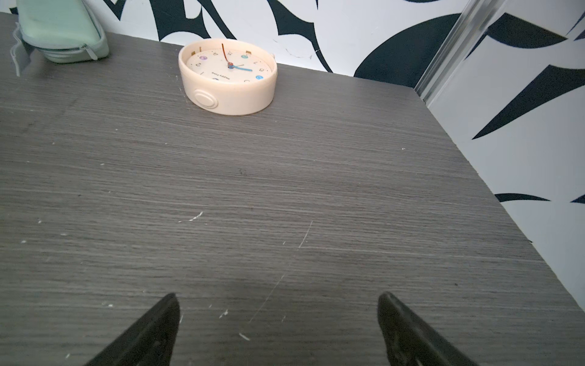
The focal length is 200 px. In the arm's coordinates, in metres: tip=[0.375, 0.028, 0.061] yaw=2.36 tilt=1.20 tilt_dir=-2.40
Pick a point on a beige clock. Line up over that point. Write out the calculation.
Beige clock: pixel (228, 70)
Where the gripper would land: (271, 321)
Offset right in the picture ≈ -0.061 m
Offset up in the picture ≈ 0.238 m
Picture right, in the arm's axes = (cos(yaw), sin(yaw)) = (cos(2.36), sin(2.36)) = (-0.710, 0.704)
Picture up, in the arm's axes = (-sin(yaw), cos(yaw)) = (-0.704, -0.710)
Move = offset right * picture right + offset up * picture up = -0.061 * (-0.710, 0.704) + 0.238 * (-0.704, -0.710) = (-0.124, -0.212) m
Target = tip + move = (0.375, 0.028) + (-0.124, -0.212) = (0.251, -0.184) m
Distance to move = sqrt((-0.124)^2 + (-0.212)^2) = 0.246 m
Lined up already (within 0.02 m)? 0.246 >= 0.02, so no
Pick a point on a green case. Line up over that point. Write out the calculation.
Green case: pixel (59, 28)
Where the gripper would land: (271, 321)
Offset right in the picture ≈ -0.264 m
Offset up in the picture ≈ 0.270 m
Picture right, in the arm's axes = (cos(yaw), sin(yaw)) = (cos(2.36), sin(2.36)) = (-0.710, 0.704)
Picture up, in the arm's axes = (-sin(yaw), cos(yaw)) = (-0.704, -0.710)
Move = offset right * picture right + offset up * picture up = -0.264 * (-0.710, 0.704) + 0.270 * (-0.704, -0.710) = (-0.003, -0.378) m
Target = tip + move = (0.375, 0.028) + (-0.003, -0.378) = (0.372, -0.350) m
Distance to move = sqrt((-0.003)^2 + (-0.378)^2) = 0.378 m
Lined up already (within 0.02 m)? 0.378 >= 0.02, so no
